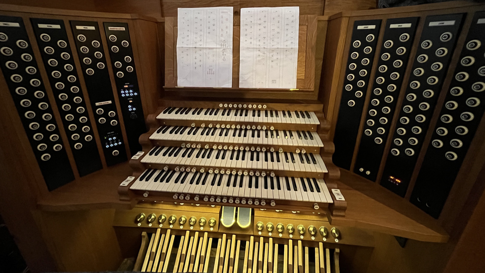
The distance separating the sheet music at (269, 47) and the wooden panel at (302, 61) is roughly 0.2 m.
Comparing the sheet music at (269, 47) with the wooden panel at (302, 61) by longest dimension, the larger is the wooden panel.
Relative to the camera, the sheet music at (269, 47) sits at a depth of 1.4 m.
The sheet music at (269, 47) is roughly 0.3 m across.
